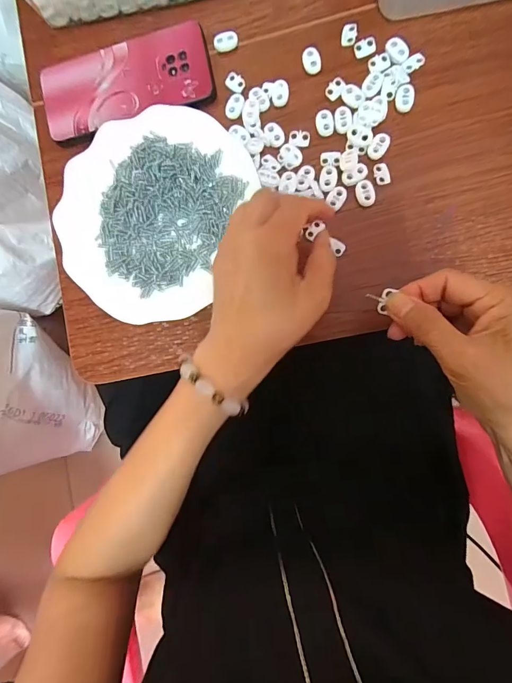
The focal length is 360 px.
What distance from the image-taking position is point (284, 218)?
0.23 meters

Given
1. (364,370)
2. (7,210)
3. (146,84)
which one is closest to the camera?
(146,84)

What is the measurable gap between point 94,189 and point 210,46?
0.569 feet

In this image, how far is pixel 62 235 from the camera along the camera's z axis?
332 millimetres

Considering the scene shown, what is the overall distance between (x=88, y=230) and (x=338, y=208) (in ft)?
0.75

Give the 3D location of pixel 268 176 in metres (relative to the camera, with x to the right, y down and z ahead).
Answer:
(0.011, -0.147, 0.323)

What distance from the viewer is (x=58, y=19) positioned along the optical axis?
352 millimetres

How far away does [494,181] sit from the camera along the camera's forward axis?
312mm

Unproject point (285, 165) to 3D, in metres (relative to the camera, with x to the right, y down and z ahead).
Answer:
(0.027, -0.160, 0.329)

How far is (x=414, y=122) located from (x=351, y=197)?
8.4 centimetres

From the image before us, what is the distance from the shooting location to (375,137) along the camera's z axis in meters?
0.32

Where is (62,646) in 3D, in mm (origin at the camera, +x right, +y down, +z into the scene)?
(-121, 190, 227)

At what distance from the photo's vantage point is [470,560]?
16.46 inches

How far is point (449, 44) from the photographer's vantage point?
31.8 centimetres

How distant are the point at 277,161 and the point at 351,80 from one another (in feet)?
0.31

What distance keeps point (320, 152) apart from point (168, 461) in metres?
0.29

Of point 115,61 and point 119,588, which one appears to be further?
point 115,61

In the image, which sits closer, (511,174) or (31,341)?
(511,174)

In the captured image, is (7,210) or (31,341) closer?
(7,210)

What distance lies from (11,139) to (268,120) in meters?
0.46

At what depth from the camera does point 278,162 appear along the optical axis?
1.086 ft

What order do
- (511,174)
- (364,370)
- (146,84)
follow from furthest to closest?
(364,370)
(146,84)
(511,174)

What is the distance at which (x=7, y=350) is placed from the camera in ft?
2.18
